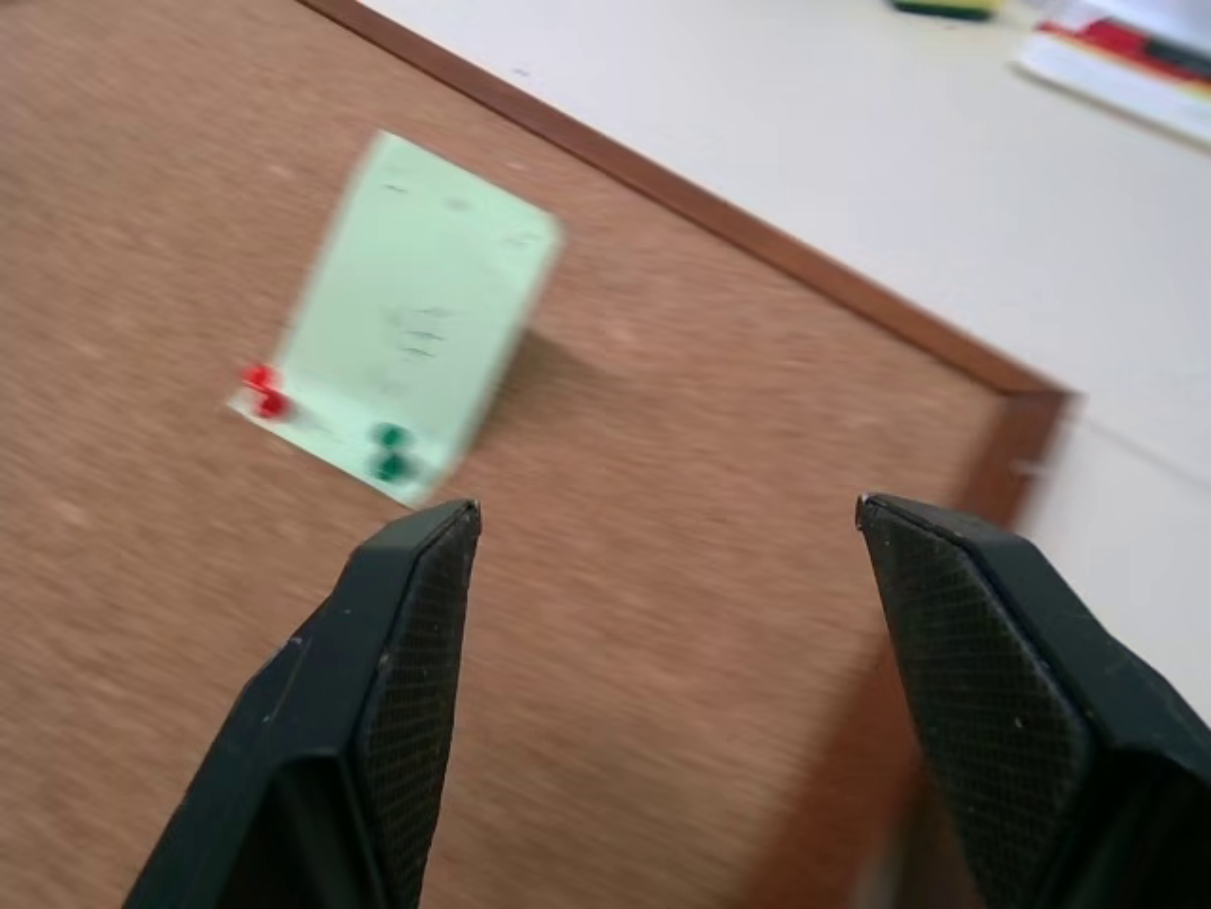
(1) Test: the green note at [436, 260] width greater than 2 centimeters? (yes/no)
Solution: yes
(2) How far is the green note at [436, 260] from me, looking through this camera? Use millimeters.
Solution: 176 millimeters
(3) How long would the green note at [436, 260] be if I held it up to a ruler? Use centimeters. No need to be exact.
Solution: 7 centimeters
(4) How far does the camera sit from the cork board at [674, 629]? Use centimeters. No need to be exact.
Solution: 15 centimeters
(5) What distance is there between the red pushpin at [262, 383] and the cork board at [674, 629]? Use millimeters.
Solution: 112 millimeters
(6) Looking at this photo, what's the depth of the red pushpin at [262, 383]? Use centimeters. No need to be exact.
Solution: 18 centimeters
